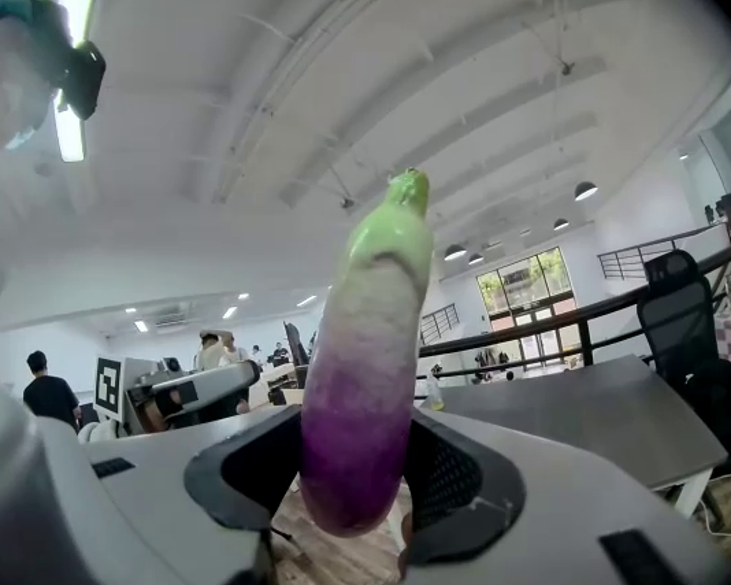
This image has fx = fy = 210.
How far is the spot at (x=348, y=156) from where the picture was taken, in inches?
110.4
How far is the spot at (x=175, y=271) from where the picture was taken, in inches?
67.1
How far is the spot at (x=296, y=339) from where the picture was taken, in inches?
118.5
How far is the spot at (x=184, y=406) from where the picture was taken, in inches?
5.0
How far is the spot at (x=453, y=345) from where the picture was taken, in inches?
51.8
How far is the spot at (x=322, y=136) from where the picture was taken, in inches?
88.2
